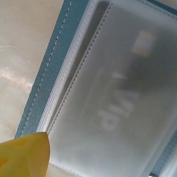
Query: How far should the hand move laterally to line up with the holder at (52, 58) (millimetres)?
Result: 31 mm to the left
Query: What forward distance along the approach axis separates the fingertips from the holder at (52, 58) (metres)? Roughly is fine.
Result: 0.03 m
